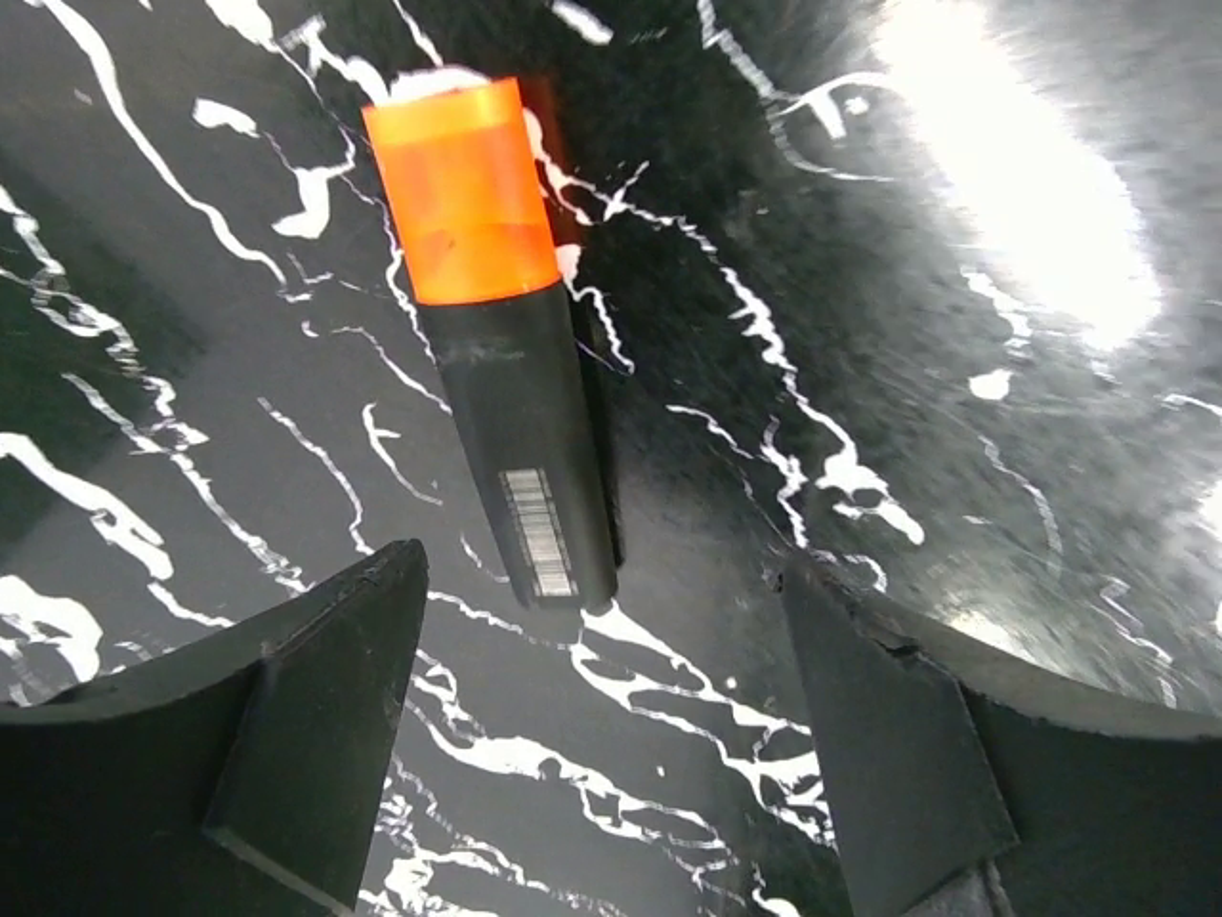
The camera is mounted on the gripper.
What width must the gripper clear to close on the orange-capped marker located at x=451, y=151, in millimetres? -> Around 25 mm.
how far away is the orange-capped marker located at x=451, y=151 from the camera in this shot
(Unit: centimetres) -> Around 11.7 cm.
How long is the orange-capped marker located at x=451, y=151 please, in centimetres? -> Around 10.2 cm.
